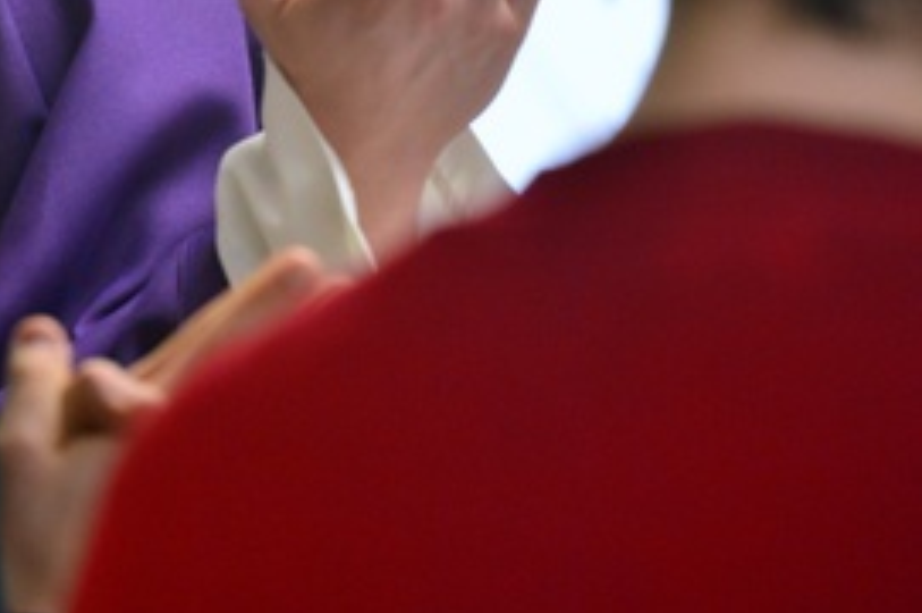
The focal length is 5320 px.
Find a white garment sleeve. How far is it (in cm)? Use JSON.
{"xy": [321, 189], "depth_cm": 181.1}
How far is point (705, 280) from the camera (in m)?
1.278
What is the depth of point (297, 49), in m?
1.819
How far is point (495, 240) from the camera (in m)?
1.298
